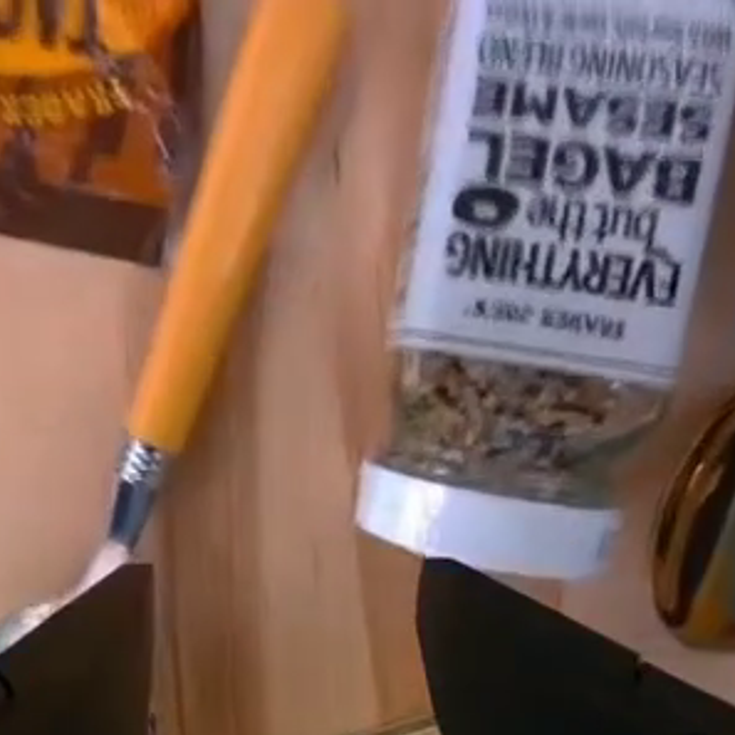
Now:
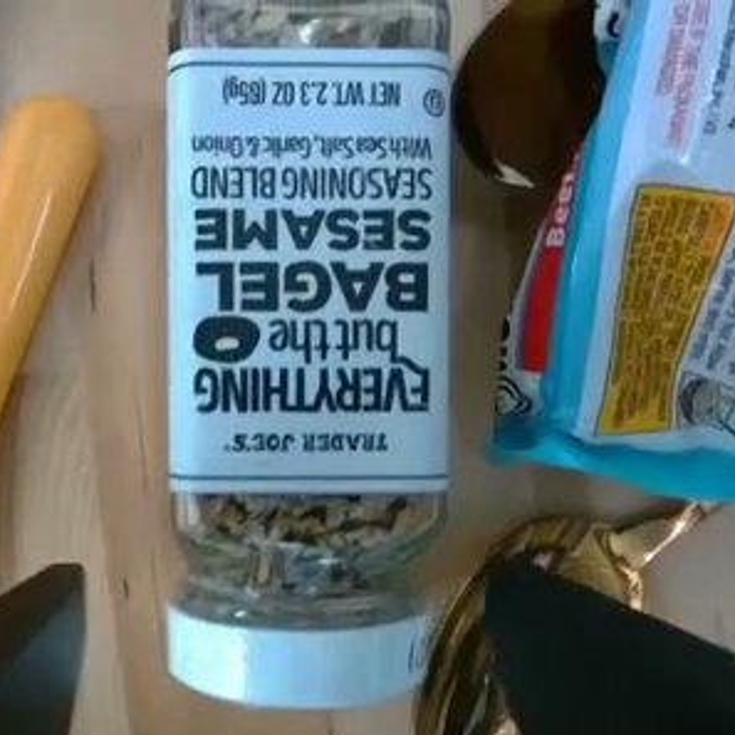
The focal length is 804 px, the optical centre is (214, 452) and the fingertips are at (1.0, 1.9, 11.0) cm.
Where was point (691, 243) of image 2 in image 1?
out of view
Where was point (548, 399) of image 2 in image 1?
out of view
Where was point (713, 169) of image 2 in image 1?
out of view
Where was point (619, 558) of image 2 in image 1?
out of view
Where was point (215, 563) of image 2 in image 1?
[425, 422]
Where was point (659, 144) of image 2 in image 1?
out of view
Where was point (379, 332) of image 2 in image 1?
[639, 221]
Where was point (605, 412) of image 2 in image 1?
out of view
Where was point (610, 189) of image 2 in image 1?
out of view
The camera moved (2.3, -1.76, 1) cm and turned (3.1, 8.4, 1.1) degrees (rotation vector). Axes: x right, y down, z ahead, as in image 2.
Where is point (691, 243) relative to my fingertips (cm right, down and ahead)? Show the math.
Same point in image 1: out of view, so can't triangulate
Estimated depth ~ 11.8 cm
Right of the camera = (x - centre x) * depth / focal length = (691 - 214) * 11.8 / 804 = 7.0 cm
Down from the camera = (y - centre y) * depth / focal length = (243 - 452) * 11.8 / 804 = -3.1 cm
Offset = (right, down, depth) - fingertips = (7.0, -3.1, 11.8) - (1.0, 1.9, 11.0) = (6.0, -5.0, 0.8) cm
If I closed now, would that point be between the fingertips? no
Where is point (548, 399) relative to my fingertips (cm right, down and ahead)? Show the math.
Same point in image 1: out of view, so can't triangulate
Estimated depth ~ 13.1 cm
Right of the camera = (x - centre x) * depth / focal length = (548 - 214) * 13.1 / 804 = 5.4 cm
Down from the camera = (y - centre y) * depth / focal length = (399 - 452) * 13.1 / 804 = -0.9 cm
Offset = (right, down, depth) - fingertips = (5.4, -0.9, 13.1) - (1.0, 1.9, 11.0) = (4.4, -2.8, 2.1) cm
If I closed now, would that point be between the fingertips? no
